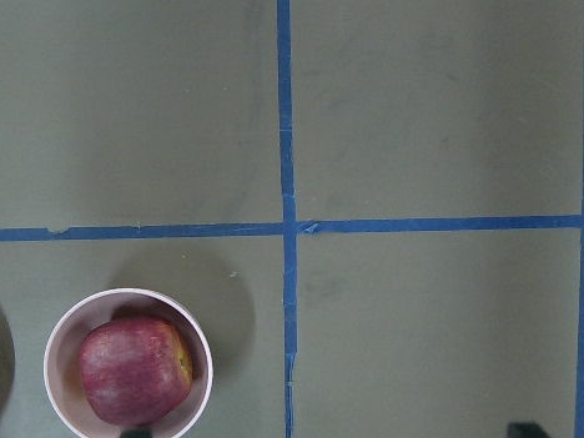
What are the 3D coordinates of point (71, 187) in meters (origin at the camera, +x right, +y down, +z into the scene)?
(-0.171, -0.024, 0.447)

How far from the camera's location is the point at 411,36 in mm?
444

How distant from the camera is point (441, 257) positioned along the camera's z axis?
456 millimetres

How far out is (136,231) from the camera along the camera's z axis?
1.479ft

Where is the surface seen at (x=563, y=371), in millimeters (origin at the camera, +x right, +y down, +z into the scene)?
(218, 122, 466)

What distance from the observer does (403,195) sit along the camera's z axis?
0.45 m

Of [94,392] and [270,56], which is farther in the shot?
[270,56]

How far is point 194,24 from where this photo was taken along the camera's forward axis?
1.443ft

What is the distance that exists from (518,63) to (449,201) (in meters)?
0.12

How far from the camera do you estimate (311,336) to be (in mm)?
459

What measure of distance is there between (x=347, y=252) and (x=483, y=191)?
11.6 cm

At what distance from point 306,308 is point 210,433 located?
0.423 ft

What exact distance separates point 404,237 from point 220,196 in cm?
14.8

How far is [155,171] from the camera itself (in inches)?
17.62

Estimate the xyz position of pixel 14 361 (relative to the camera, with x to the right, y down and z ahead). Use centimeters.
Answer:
(-22.2, 11.4, 45.7)

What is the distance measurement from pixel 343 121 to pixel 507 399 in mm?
259

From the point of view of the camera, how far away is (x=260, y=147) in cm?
44.8

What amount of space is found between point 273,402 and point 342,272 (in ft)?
0.39

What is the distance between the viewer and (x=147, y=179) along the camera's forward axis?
0.45 metres

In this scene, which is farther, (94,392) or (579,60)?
(579,60)
